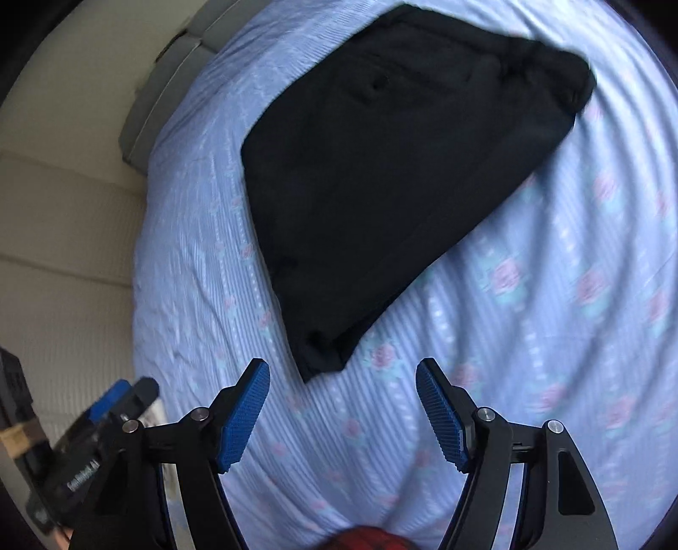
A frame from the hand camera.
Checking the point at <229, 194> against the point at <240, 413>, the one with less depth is the point at <240, 413>.
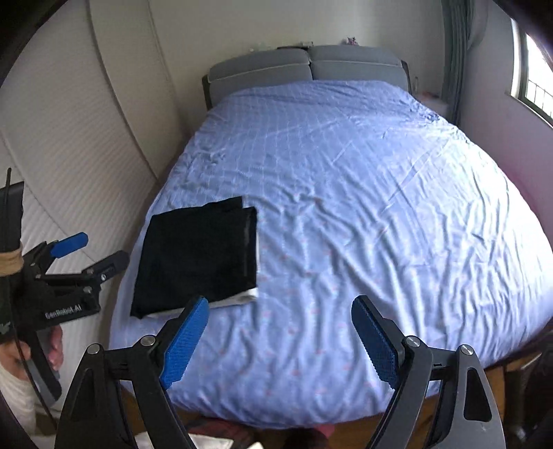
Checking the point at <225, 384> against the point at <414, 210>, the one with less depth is the point at <225, 384>.
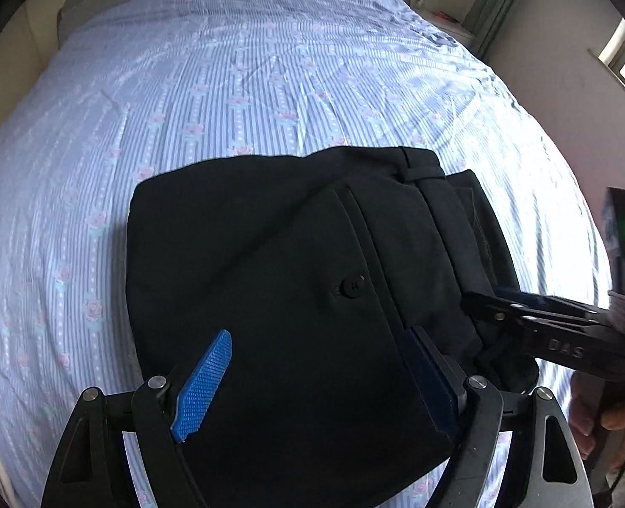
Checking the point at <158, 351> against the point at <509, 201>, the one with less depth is the point at <158, 351>.
